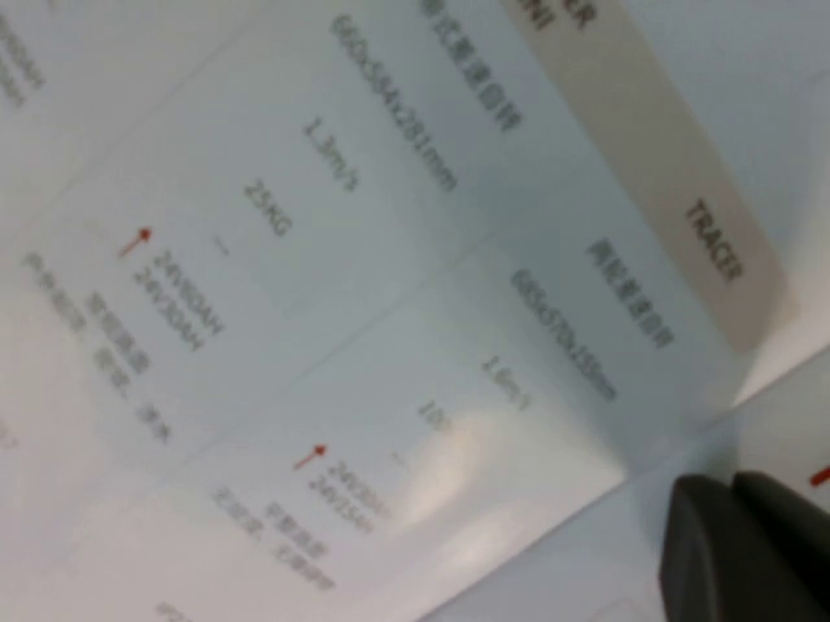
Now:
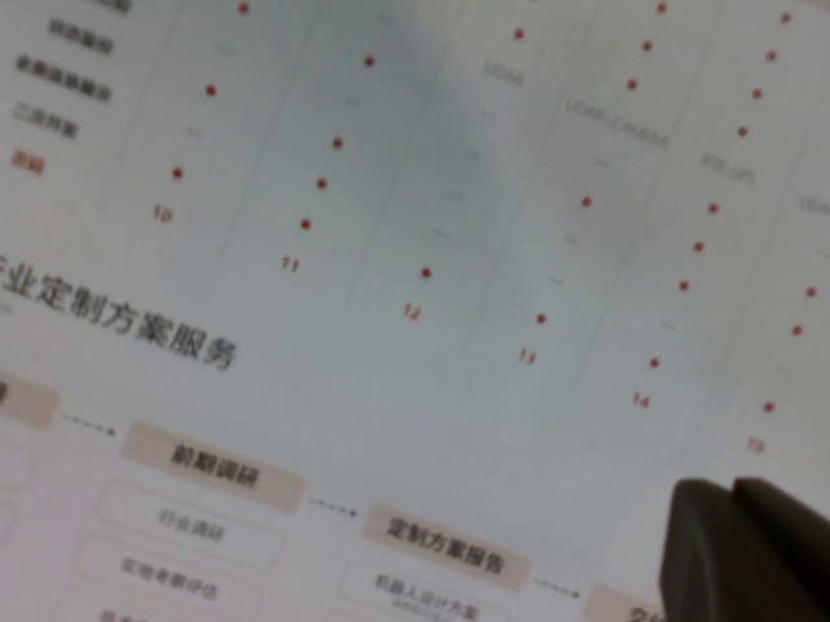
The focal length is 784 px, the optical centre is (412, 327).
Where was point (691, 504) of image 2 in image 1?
on the gripper
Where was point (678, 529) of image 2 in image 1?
on the gripper
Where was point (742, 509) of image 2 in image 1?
on the gripper
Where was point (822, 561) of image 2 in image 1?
on the gripper
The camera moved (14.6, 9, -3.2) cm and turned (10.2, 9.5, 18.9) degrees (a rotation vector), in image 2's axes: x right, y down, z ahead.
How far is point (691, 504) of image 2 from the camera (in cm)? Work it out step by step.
In image 1: it moves with the camera, so can't triangulate
Estimated depth ≈ 10.7 cm
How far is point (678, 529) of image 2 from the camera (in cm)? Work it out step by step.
In image 1: it moves with the camera, so can't triangulate
Estimated depth ≈ 11.2 cm
